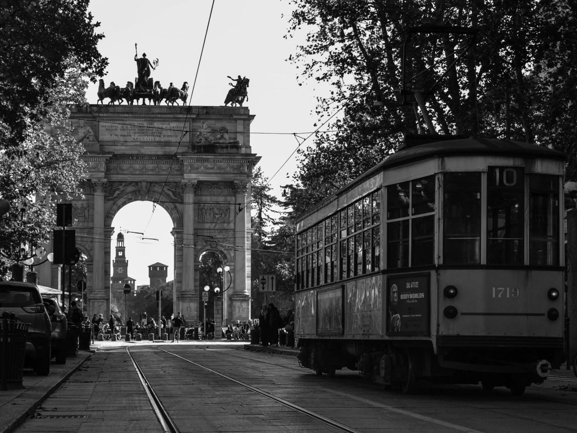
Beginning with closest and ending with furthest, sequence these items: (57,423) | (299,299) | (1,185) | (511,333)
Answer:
1. (57,423)
2. (511,333)
3. (299,299)
4. (1,185)

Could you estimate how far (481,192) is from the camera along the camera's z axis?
46.8ft

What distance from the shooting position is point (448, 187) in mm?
14345

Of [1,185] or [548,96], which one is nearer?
[548,96]

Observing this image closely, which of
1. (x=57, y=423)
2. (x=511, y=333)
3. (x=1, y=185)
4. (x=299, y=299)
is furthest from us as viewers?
(x=1, y=185)

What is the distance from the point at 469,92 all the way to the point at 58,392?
54.5 ft

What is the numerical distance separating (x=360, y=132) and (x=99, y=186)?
3977 cm

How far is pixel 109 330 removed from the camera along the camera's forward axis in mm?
67602

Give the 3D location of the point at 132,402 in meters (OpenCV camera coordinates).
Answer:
(-1.95, 2.33, 14.02)

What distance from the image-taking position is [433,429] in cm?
1021

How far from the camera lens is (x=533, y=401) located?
1400cm

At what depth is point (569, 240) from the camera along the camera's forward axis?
18.0 metres

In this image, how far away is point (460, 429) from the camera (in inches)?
401

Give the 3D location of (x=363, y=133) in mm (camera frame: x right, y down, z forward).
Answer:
(2222, -2450, 32957)

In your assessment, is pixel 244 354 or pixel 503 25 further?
pixel 244 354

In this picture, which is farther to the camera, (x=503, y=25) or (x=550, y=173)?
(x=503, y=25)

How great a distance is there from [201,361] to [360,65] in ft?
34.7

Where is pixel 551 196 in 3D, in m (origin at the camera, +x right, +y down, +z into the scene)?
(3.38, -0.25, 14.41)

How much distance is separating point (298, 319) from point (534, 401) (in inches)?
374

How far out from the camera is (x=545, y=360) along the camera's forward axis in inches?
540

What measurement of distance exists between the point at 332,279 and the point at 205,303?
52178mm

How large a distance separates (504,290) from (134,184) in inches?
2311

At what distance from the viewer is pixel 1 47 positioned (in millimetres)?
23889
